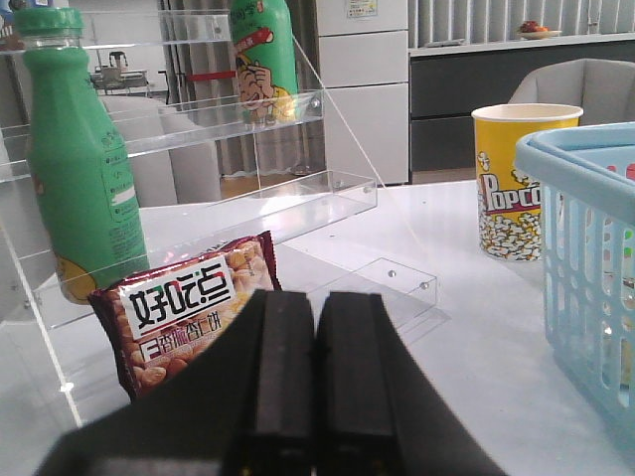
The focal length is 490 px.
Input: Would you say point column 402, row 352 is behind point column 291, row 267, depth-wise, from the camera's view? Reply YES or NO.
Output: NO
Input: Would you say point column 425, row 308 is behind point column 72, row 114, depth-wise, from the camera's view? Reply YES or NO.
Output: YES
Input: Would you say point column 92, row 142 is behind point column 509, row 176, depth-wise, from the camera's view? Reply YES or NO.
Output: NO
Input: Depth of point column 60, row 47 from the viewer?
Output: 31.2 cm
